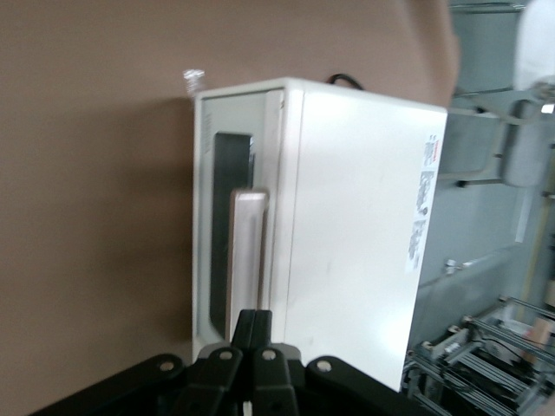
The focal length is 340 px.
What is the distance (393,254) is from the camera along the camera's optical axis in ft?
1.11

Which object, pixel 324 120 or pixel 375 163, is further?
pixel 375 163

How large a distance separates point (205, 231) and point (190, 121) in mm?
134

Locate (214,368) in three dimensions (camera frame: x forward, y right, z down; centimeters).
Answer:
(9.9, -2.0, 4.8)

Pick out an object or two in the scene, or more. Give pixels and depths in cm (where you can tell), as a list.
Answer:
- oven door [228,251]
- silver bar handle [246,260]: 26.0 cm

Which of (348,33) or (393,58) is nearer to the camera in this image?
(348,33)

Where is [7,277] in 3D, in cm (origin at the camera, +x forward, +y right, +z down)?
(32.7, -27.1, 6.9)

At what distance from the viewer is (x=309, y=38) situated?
47.6 cm

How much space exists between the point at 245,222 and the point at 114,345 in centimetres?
27.9

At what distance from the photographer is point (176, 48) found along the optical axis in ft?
1.23

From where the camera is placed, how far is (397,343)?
38.1 centimetres

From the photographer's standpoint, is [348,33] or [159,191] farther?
[348,33]

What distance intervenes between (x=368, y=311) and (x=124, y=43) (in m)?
0.37

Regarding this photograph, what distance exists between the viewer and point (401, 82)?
1.993ft

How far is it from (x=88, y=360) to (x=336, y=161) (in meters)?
0.37

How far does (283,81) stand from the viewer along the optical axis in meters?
0.23

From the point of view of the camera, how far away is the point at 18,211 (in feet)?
1.05

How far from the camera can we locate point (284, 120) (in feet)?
0.78
